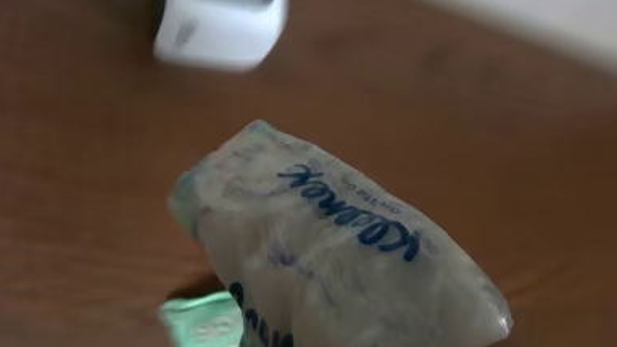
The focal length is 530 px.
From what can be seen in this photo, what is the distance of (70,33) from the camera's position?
404 mm

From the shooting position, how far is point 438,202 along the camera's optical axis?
0.552 meters

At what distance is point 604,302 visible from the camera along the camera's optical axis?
2.151 feet

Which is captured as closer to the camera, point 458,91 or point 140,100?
point 140,100

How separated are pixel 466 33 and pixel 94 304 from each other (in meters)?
0.524

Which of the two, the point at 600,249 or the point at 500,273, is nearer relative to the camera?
the point at 500,273

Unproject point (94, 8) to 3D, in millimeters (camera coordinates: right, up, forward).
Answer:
(-165, 127, 418)

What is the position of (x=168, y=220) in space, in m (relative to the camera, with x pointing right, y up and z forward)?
(-0.105, -0.035, 0.403)

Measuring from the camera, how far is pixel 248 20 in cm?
40.8

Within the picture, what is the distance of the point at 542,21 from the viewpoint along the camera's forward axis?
642 mm

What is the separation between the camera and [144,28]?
43.4 centimetres

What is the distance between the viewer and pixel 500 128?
0.638 meters

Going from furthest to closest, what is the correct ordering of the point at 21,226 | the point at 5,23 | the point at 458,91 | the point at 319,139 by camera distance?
1. the point at 458,91
2. the point at 319,139
3. the point at 5,23
4. the point at 21,226

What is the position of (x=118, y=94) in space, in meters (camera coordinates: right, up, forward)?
(-0.143, 0.060, 0.409)

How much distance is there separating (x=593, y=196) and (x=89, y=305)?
65.1cm

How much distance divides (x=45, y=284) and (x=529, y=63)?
638 mm

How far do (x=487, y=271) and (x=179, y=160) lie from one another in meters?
0.350

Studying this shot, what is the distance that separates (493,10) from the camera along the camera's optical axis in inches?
24.35

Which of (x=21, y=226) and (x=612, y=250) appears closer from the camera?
(x=21, y=226)

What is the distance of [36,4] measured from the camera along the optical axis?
0.397 meters

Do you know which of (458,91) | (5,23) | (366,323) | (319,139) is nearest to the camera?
(366,323)

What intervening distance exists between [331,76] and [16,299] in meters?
0.325

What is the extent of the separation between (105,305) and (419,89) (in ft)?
1.268
